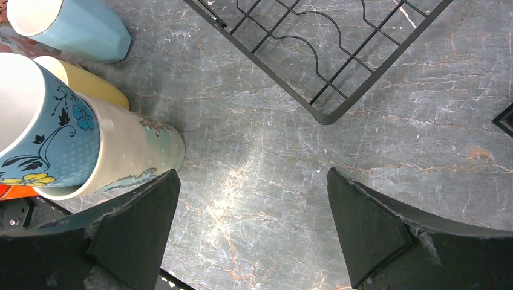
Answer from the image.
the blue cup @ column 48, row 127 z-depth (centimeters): 15.8
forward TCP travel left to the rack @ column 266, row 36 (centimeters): 20.3
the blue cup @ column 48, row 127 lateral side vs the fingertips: left
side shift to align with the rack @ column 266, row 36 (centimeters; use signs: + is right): +1.4
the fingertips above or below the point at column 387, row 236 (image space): above
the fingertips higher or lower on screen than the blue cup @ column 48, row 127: lower
